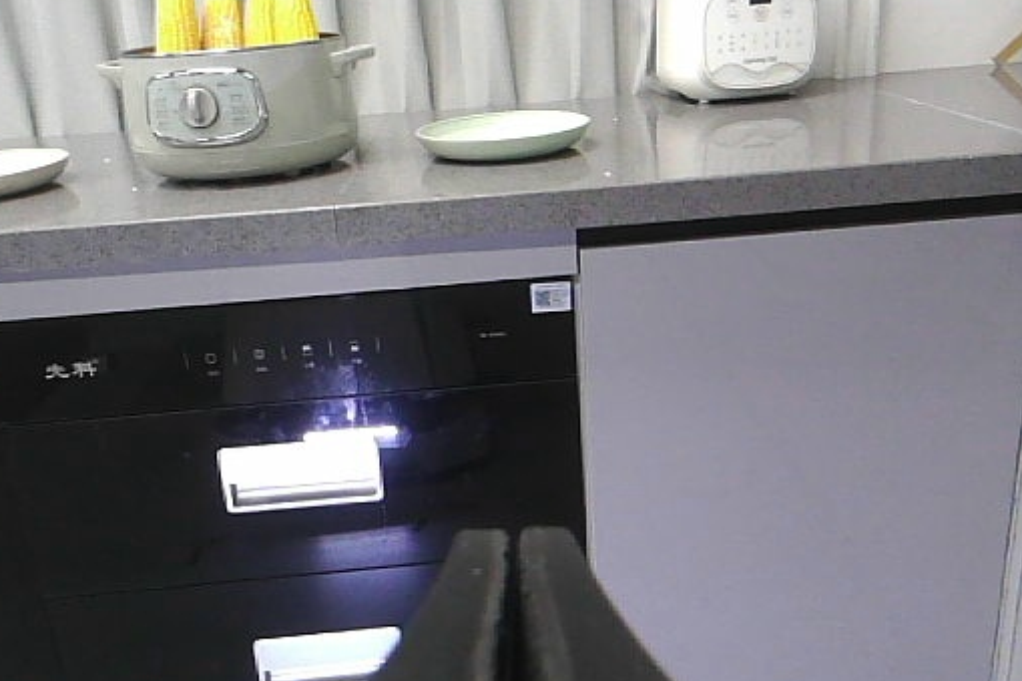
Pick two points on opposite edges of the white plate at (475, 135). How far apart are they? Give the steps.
True size ≈ 19.0 cm
Edges: (416, 135), (581, 135)
Size in pixels = 581 − 416 = 165 px
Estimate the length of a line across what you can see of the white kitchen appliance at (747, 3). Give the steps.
True size ≈ 20.8 cm
Edges: (657, 3), (816, 3)
Size in pixels = 816 − 657 = 159 px
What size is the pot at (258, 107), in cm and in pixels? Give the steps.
True size ≈ 23.6 cm
Edges: (125, 118), (353, 100)
Size in pixels = √((353 − 125)² + (118 − 100)²) = 229 px
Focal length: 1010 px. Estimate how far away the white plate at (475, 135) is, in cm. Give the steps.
Distance = focal length × true size ÷ size in pixels = 1010 × 19.0 ÷ 165 = 116.3 cm
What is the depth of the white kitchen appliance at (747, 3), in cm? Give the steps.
Distance = focal length × true size ÷ size in pixels = 1010 × 20.8 ÷ 159 = 132.1 cm
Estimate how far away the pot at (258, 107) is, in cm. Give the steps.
Distance = focal length × true size ÷ size in pixels = 1010 × 23.6 ÷ 229 = 104.1 cm
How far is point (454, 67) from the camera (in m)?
1.529
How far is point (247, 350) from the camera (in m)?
0.997
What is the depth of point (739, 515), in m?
1.088
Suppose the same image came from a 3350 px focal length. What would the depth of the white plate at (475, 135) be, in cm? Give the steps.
Distance = focal length × true size ÷ size in pixels = 3350 × 19.0 ÷ 165 = 385.8 cm
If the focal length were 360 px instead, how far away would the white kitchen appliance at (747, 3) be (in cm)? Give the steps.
Distance = focal length × true size ÷ size in pixels = 360 × 20.8 ÷ 159 = 47.1 cm
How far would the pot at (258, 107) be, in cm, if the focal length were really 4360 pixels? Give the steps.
Distance = focal length × true size ÷ size in pixels = 4360 × 23.6 ÷ 229 = 449.3 cm
